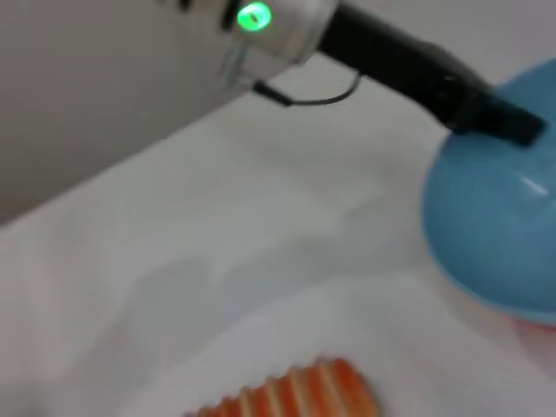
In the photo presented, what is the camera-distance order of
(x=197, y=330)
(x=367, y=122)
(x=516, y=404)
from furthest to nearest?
(x=367, y=122)
(x=197, y=330)
(x=516, y=404)

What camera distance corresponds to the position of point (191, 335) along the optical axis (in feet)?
1.463

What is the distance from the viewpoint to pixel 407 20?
58.6 centimetres

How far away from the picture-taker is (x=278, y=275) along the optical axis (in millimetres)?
468

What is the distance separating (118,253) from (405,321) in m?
0.328

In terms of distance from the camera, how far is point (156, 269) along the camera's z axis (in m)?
0.531

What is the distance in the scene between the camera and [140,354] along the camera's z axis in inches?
17.65

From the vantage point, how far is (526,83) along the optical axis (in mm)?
376

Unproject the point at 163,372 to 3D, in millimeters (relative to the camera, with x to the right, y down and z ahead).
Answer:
(-96, 131, 425)

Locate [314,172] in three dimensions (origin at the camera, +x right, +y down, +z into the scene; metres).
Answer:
(0.033, -0.041, 0.575)

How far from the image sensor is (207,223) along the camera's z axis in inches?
22.26

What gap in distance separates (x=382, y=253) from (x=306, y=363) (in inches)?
4.69

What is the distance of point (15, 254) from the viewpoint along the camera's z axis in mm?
642

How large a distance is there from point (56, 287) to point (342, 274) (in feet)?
1.029

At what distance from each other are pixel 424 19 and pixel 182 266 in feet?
1.198

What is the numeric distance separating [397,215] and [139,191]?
0.342 metres

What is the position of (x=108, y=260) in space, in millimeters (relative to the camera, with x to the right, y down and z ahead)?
(-190, 54, 571)

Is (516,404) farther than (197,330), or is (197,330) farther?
(197,330)

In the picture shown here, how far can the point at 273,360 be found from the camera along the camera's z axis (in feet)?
1.314

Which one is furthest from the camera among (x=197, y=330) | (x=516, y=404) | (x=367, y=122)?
(x=367, y=122)

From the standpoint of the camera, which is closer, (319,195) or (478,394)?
(478,394)

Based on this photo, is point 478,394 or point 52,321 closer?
point 478,394

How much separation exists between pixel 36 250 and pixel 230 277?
0.286 metres
